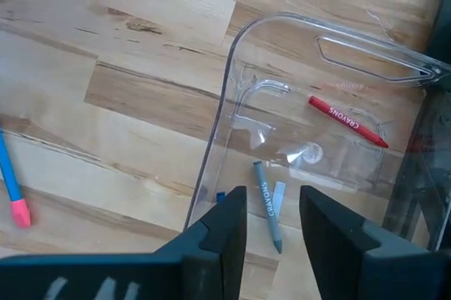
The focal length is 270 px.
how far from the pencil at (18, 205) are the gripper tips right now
9.7 inches

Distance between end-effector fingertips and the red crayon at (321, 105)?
6.6 inches

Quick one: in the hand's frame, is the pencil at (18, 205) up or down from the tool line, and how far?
down: 2.7 inches

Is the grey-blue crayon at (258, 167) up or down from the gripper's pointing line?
down

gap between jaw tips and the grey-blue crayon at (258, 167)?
5.8 inches

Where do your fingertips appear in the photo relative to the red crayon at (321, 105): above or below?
below

